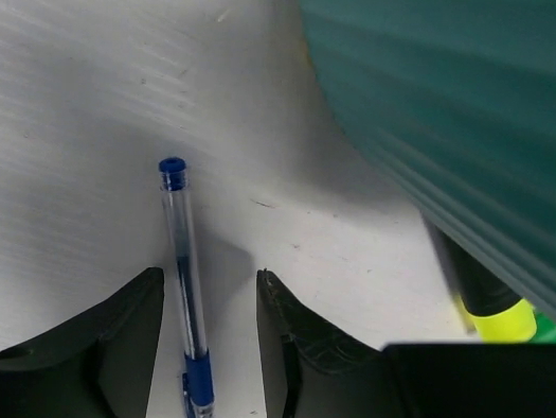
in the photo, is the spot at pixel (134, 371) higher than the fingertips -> No.
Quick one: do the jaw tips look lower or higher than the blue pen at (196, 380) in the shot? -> Higher.
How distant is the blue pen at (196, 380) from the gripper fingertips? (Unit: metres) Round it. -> 0.06 m.
